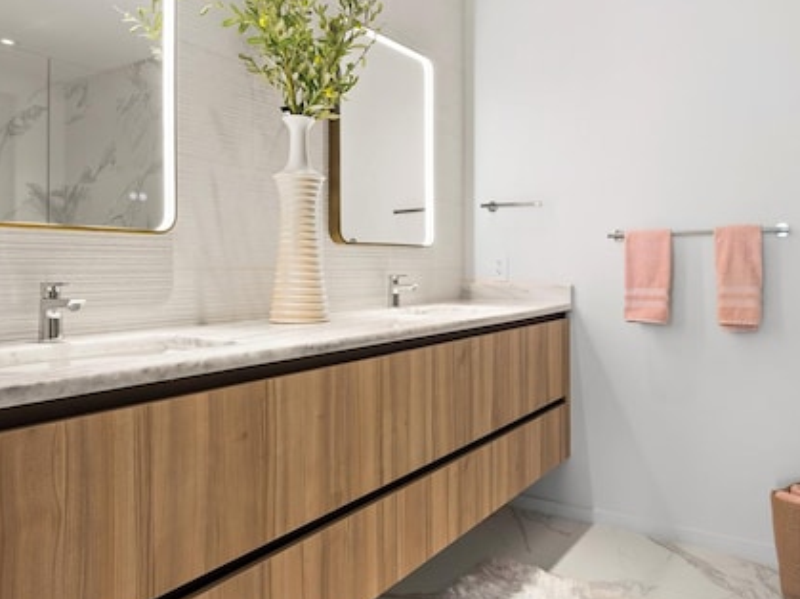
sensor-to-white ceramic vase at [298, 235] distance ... 1.71 meters
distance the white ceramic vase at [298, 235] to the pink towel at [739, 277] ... 1.19 meters
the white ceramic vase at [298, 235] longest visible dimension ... 0.47 meters
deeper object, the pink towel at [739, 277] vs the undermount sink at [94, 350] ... the pink towel
